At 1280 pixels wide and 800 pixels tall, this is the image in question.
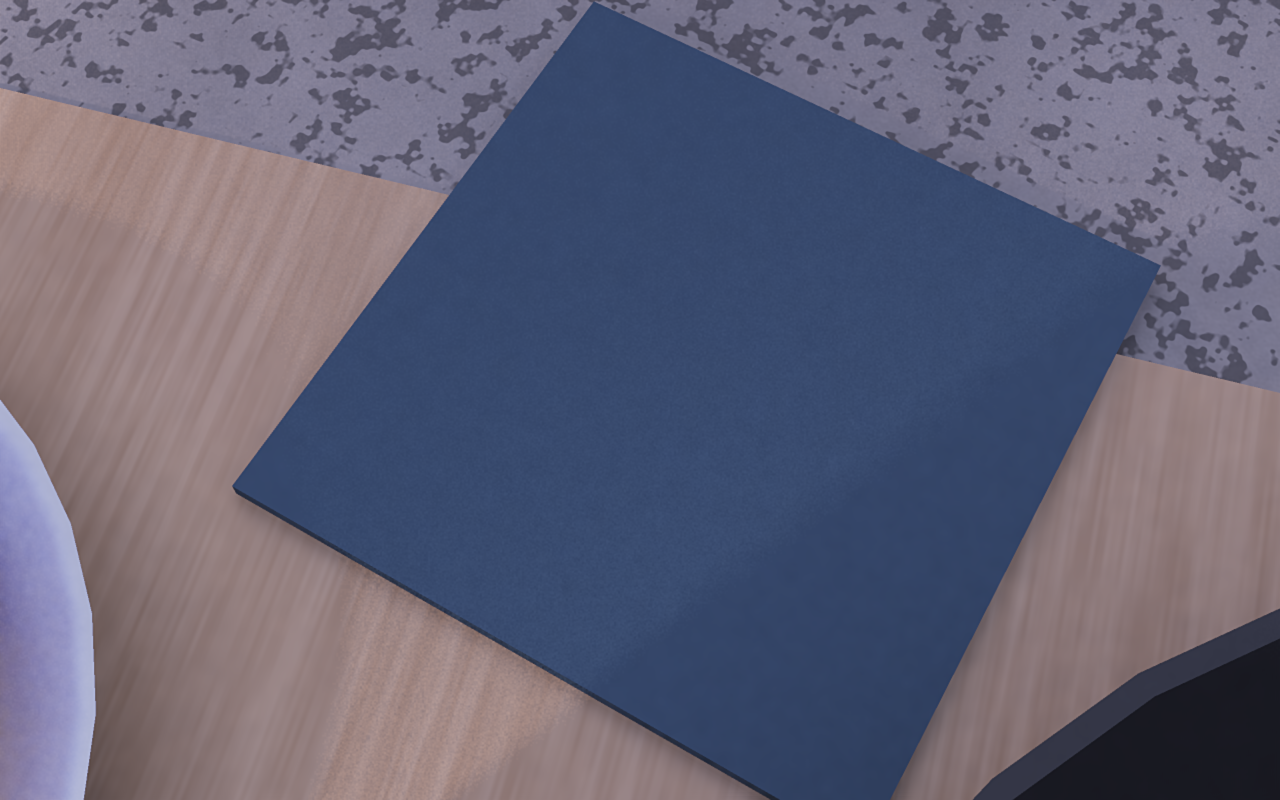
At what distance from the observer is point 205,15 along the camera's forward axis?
277 millimetres

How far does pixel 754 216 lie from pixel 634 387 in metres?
0.04

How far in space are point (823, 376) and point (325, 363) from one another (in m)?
0.07

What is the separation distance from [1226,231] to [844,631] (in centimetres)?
9.4

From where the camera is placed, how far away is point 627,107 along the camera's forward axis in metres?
0.26

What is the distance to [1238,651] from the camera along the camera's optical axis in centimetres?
18.1

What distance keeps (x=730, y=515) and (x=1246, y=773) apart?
0.08 metres

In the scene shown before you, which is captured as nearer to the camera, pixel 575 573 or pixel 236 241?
pixel 575 573

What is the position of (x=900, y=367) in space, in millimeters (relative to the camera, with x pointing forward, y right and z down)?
(243, 39, -5)

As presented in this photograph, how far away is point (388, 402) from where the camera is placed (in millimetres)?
241

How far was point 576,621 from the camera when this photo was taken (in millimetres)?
226

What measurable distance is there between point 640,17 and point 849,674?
12.0cm

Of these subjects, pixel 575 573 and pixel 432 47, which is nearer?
pixel 575 573

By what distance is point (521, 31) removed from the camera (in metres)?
0.28

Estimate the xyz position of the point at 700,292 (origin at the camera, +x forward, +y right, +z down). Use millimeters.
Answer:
(249, 9, -17)

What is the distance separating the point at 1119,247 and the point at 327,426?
0.410ft

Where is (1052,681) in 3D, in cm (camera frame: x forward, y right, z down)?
(22.6, 5.8, 3.9)

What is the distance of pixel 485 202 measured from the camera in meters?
0.26

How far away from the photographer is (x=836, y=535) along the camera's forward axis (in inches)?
9.12

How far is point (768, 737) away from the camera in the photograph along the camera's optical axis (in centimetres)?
21.9
